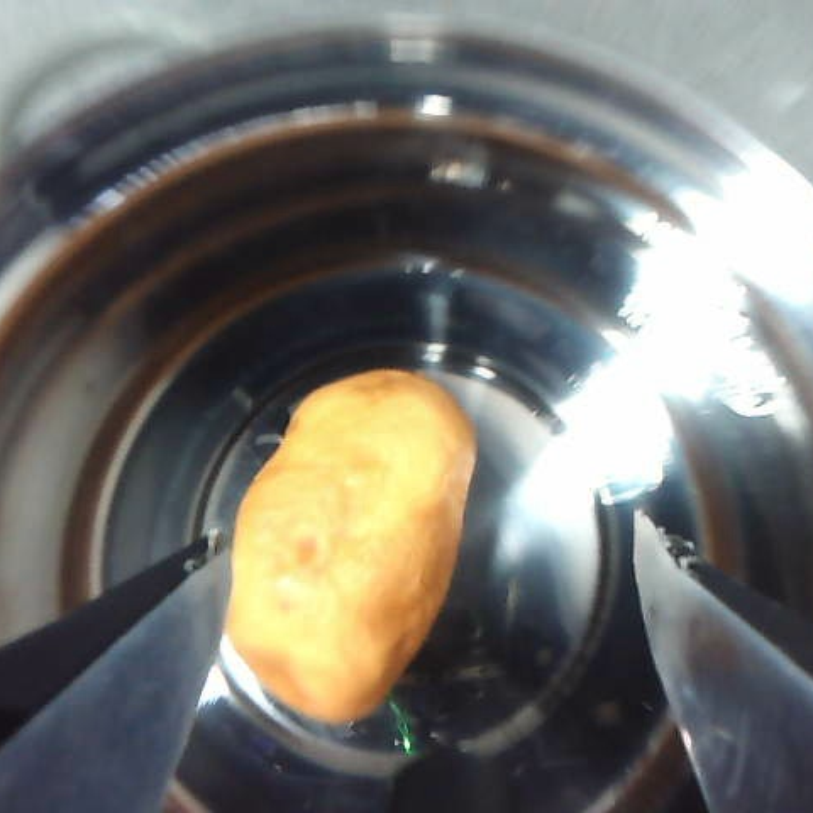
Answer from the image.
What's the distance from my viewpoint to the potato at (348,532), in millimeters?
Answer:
182
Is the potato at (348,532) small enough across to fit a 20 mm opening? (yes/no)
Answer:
no
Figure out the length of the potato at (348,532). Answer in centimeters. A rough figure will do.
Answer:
9
